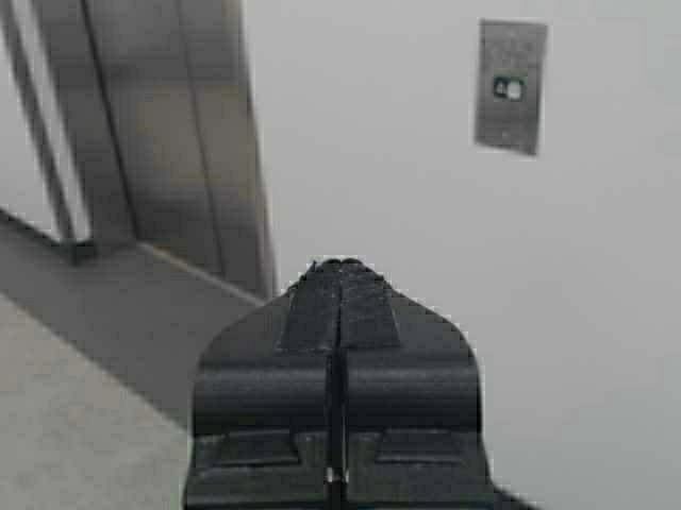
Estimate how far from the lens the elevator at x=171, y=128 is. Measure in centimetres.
204.8

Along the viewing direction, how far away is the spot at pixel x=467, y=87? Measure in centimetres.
104.5

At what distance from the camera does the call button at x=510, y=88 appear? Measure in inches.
39.3

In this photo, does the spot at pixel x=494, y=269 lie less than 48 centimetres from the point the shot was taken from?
No

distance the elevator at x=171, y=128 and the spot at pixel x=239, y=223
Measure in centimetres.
35.6

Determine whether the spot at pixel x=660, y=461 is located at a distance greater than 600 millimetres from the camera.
Yes

